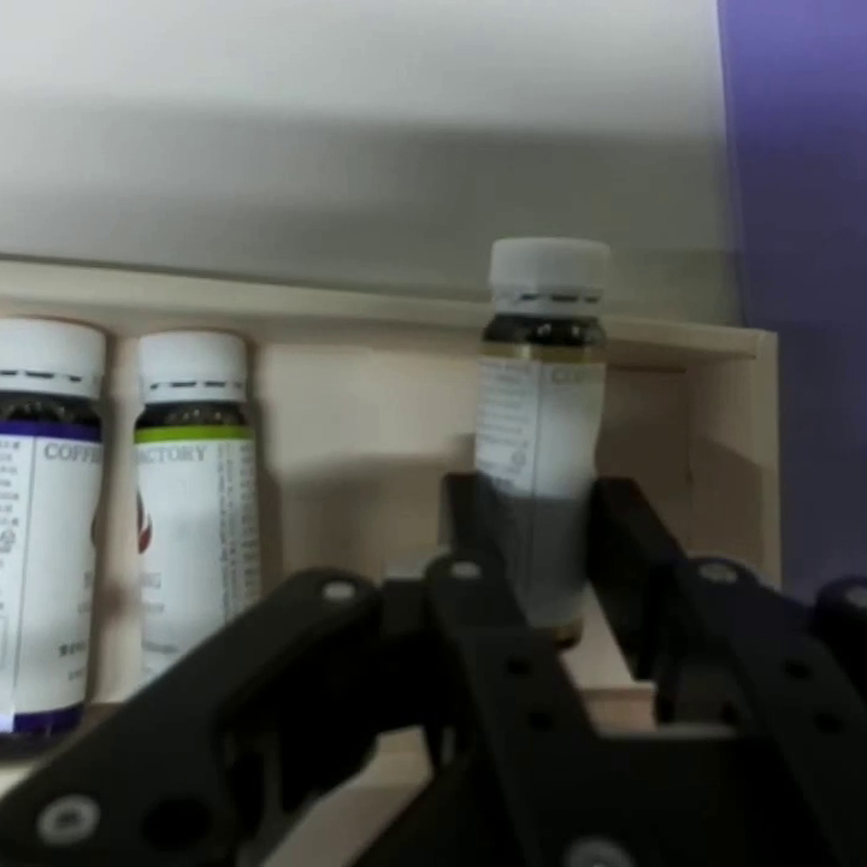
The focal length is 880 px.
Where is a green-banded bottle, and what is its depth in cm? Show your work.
Pixel: (196, 518)
Opposite edges: (135, 508), (259, 504)
Span in pixels = sqrt((259 - 135)**2 + (508 - 504)**2) = 124 px
True span ~ 2.4 cm
Distance from the camera = focal length * true span / span in pixels = 880 * 2.4 / 124 = 17.0 cm
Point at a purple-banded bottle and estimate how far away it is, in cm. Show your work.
Pixel: (25, 541)
Opposite edges: (15, 741), (47, 319)
Span in pixels = sqrt((47 - 15)**2 + (741 - 319)**2) = 423 px
True span ~ 8.0 cm
Distance from the camera = focal length * true span / span in pixels = 880 * 8.0 / 423 = 16.6 cm
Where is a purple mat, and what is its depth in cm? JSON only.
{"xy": [850, 541], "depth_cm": 23.1}
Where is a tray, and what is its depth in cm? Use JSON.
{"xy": [331, 302], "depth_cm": 18.0}
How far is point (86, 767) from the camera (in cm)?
8.7
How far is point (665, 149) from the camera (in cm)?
22.3
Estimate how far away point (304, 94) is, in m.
0.202
